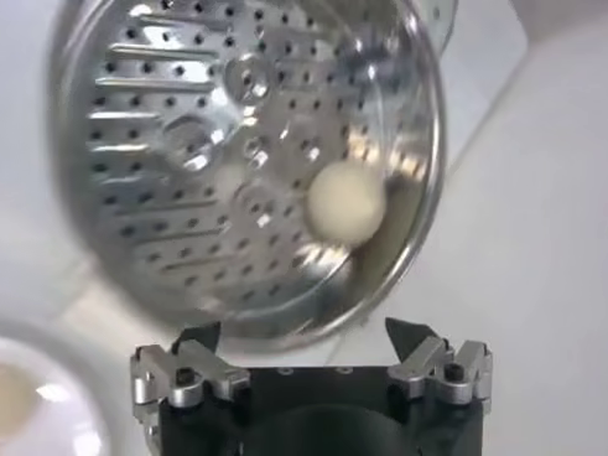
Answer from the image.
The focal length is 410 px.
**Question:** How far back is the point at column 466, row 66 relative to the point at column 247, row 151, as seen by the camera (cm)?
**Answer:** roughly 31.4cm

**Question:** How far back is the point at column 315, row 206 relative to the point at column 110, row 66, as seen by the camera (cm)?
**Answer:** roughly 6.8cm

**Question:** From where this photo was taken, how far away is the point at column 572, row 179 (cm)?
**Answer:** roughly 53.3cm

**Question:** Which is farther out, the point at column 461, row 273 or the point at column 399, row 48?
**Answer:** the point at column 461, row 273

**Question:** How far apart are the point at column 466, row 66 and the point at column 399, row 48 in real space, point to point (cm)?
**Answer:** roughly 38.3cm

